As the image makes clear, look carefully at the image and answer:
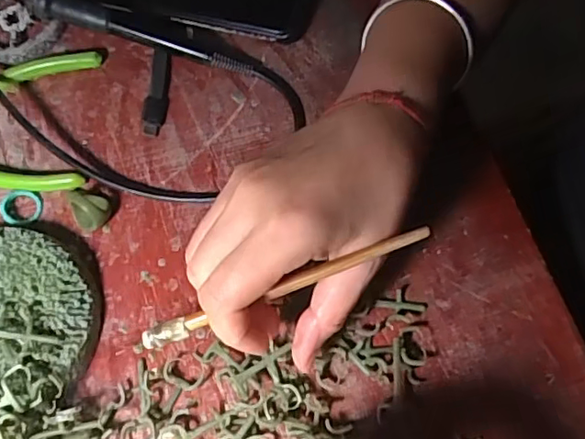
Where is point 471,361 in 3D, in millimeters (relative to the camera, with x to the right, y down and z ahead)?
(94, 74, 290)

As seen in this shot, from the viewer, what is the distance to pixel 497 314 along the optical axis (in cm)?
29.8

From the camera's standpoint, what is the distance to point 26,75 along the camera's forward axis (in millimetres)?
361

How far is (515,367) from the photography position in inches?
11.32

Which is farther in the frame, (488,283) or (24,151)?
(24,151)

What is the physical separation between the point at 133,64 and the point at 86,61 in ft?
0.097

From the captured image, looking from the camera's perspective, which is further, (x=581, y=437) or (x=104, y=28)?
(x=104, y=28)

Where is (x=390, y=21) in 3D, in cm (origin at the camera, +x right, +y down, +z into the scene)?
(5.6, -11.4, 31.4)

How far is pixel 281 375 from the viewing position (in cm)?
28.8

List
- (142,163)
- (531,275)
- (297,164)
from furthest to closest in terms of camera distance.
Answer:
1. (142,163)
2. (531,275)
3. (297,164)

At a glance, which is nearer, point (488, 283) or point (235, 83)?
point (488, 283)

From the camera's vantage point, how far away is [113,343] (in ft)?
0.987

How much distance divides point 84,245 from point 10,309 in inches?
2.12

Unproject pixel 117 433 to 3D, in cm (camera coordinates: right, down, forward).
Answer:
(-8.8, 10.8, 28.3)

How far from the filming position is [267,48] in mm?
368

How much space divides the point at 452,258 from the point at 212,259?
142 millimetres

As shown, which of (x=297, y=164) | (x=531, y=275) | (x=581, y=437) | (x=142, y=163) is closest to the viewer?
(x=297, y=164)

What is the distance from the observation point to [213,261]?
24.5cm

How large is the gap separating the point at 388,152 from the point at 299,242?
5.9 cm

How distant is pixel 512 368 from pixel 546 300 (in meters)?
0.043

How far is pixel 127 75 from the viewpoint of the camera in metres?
0.364

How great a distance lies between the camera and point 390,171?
0.244 metres

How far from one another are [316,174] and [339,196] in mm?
15
